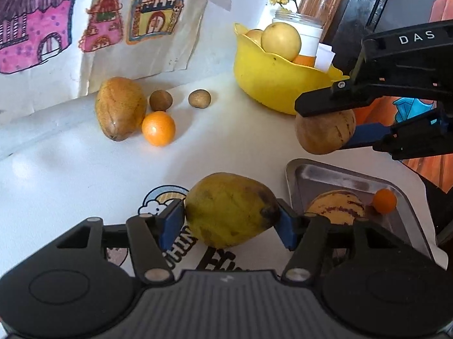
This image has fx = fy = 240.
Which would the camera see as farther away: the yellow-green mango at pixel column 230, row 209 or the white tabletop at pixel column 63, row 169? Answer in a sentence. That's the white tabletop.
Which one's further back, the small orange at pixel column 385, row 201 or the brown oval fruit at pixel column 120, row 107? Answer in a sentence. It's the small orange.
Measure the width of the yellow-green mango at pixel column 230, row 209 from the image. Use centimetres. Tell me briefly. Around 5.1 centimetres, I'd say.
